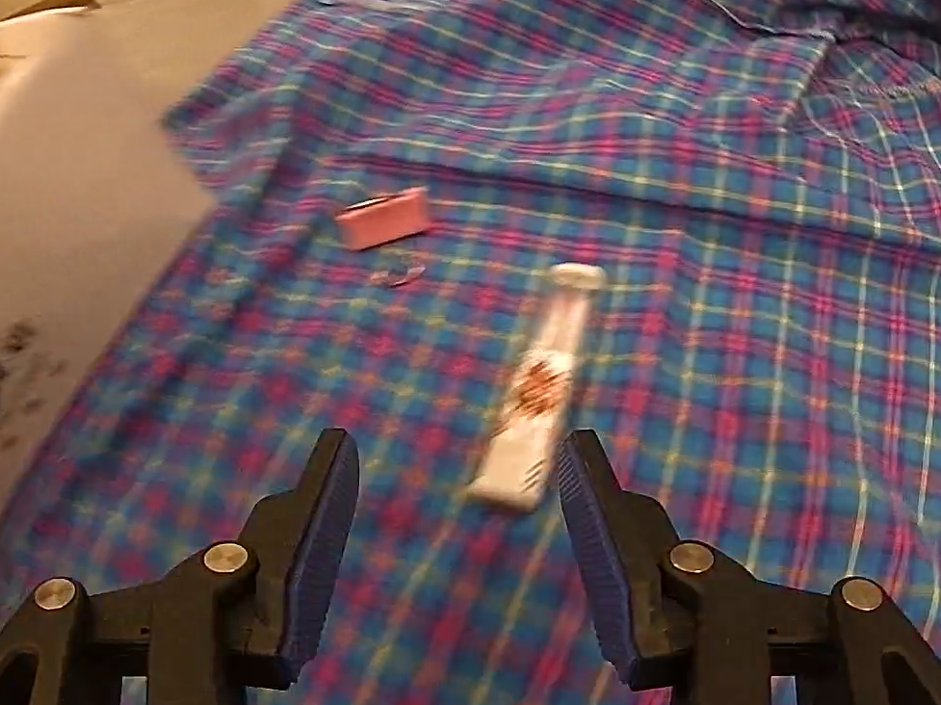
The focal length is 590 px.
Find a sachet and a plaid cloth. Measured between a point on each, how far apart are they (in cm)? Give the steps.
Sachet: pixel (540, 386), depth ≈ 17.4 cm
Plaid cloth: pixel (796, 237), depth ≈ 18.5 cm
Gap in the image plane ≈ 10.6 cm
Depth gap = 18.5 − 17.4 = 1.1 cm
Distance = √(gap in the image plane² + depth gap²) = √(10.6² + 1.1²) = 10.7 cm
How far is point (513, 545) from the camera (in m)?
0.156
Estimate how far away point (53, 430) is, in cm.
21.5
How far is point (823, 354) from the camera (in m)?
0.163
